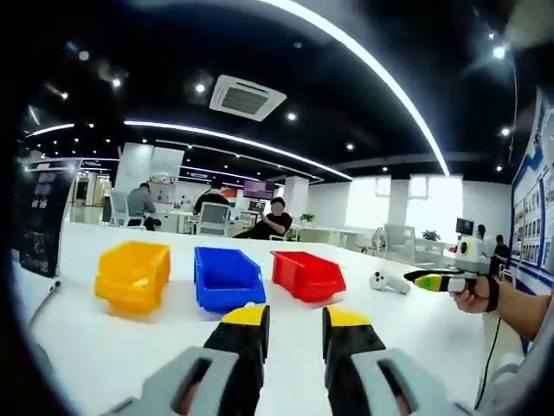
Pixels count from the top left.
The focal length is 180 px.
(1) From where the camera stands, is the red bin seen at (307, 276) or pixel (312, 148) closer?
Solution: The red bin seen at (307, 276) is nearer the lens.
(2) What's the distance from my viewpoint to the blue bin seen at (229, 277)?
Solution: 0.40 metres from the camera.
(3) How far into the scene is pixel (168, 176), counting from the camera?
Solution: Depth: 3.15 metres.
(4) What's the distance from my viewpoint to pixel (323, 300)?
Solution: Its depth is about 0.38 metres.
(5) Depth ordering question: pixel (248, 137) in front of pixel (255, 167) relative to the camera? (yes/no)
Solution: yes
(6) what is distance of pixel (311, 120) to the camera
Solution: 2.94 metres.
